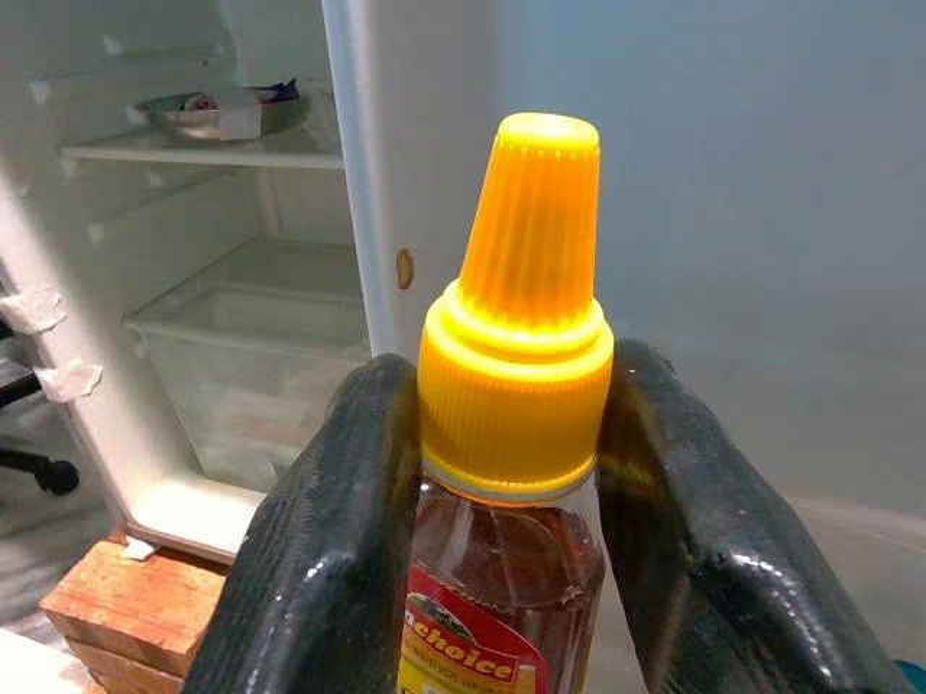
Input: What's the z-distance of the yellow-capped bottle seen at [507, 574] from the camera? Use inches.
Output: 3.5 inches
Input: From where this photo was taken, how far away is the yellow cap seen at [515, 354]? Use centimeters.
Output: 7.2 centimeters
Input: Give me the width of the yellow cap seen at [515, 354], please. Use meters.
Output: 0.022 meters
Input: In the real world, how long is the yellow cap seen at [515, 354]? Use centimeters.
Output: 5.1 centimeters
